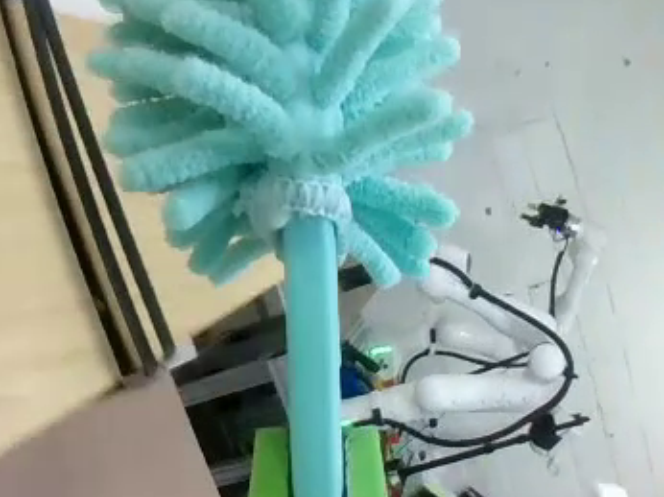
(1) Which is nearest the camera out of the point at (409, 478) and the point at (480, 256)?
Solution: The point at (409, 478)
(2) If you stretched a string from the point at (68, 426) straight to the point at (484, 23), how long would it be?
Solution: About 2.76 metres
(3) Determine the distance from the point at (187, 307) to the point at (480, 256).
Solution: About 2.98 metres
(4) Depth reading at the point at (513, 156)?
Solution: About 3.12 metres
(5) Estimate the camera's range to the point at (68, 426).
Solution: About 0.74 metres
